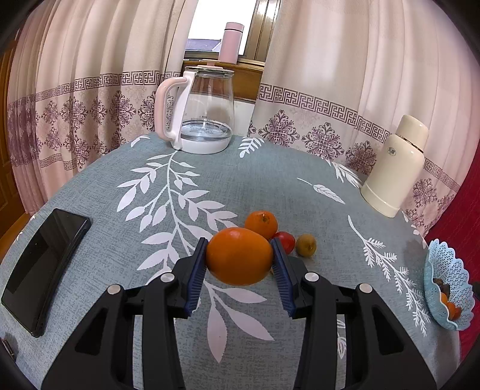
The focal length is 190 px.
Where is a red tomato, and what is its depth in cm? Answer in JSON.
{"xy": [287, 240], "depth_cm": 20.2}
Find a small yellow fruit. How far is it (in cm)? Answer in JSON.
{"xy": [305, 247], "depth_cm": 20.5}
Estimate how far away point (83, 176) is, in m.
0.228
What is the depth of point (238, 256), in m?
0.099
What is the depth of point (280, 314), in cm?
14.6
